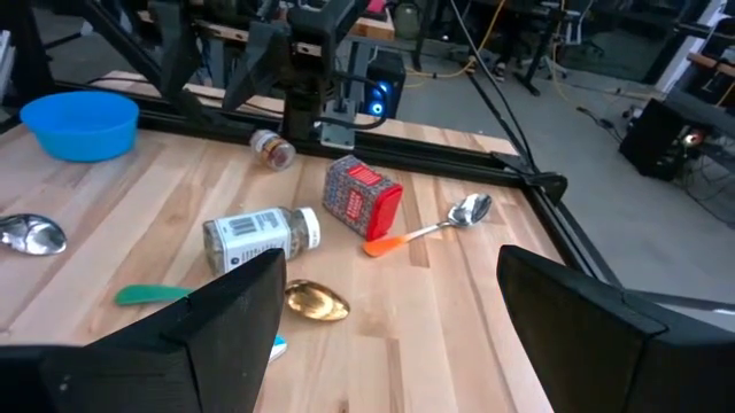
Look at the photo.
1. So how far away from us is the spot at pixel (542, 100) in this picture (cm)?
Close to 421.2 centimetres.
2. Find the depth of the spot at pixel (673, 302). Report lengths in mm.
1822 millimetres from the camera.
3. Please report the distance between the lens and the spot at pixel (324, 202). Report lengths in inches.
Roughly 18.3 inches.
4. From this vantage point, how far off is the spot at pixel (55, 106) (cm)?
About 46.7 centimetres.
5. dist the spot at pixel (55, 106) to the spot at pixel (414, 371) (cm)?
About 52.8 centimetres apart.
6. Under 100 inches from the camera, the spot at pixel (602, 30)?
nope
